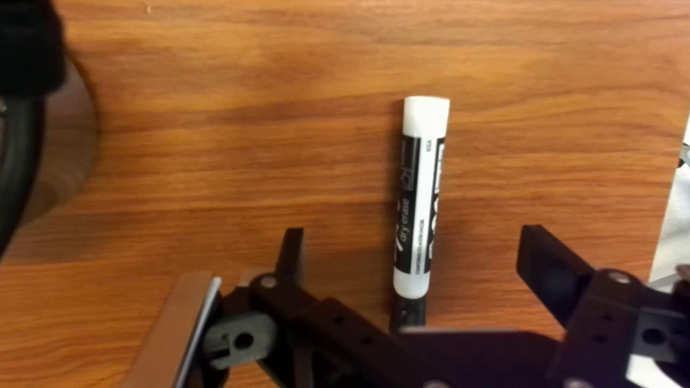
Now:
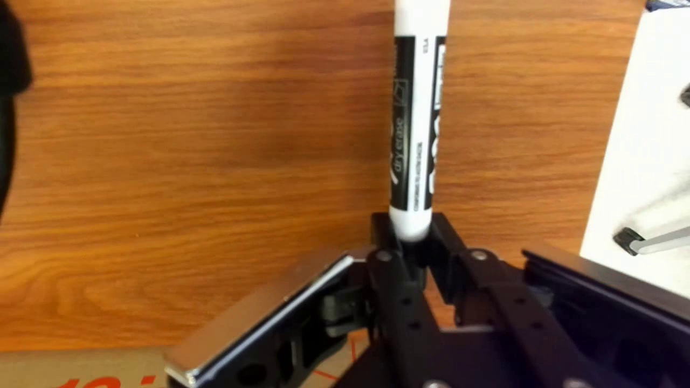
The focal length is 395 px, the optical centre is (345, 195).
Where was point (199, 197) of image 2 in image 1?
hidden
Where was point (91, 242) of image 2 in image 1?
hidden
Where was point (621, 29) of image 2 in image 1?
[667, 162]
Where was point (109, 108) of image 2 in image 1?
[207, 232]
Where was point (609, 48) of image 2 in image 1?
[658, 177]
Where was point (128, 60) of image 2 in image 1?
[231, 190]
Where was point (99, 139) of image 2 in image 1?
[193, 260]
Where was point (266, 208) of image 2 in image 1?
hidden
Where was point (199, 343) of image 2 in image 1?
on the gripper
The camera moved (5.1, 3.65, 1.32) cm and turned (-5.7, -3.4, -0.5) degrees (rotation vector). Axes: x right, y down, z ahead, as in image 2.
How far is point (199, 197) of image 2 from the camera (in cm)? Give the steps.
Same point in image 1: hidden, so can't triangulate
Depth ≈ 19.4 cm
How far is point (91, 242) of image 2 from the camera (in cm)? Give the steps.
Same point in image 1: hidden, so can't triangulate
Depth ≈ 20.3 cm
